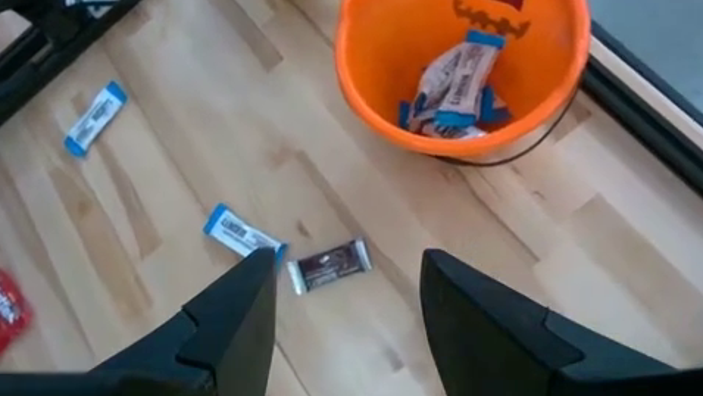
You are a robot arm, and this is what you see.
foreground pick, the spot at x=369, y=223 vs the spot at x=565, y=354: the spot at x=565, y=354
the spot at x=572, y=234 vs the spot at x=250, y=97 nearer: the spot at x=572, y=234
the spot at x=500, y=298/the spot at x=431, y=192 farther from lens: the spot at x=431, y=192
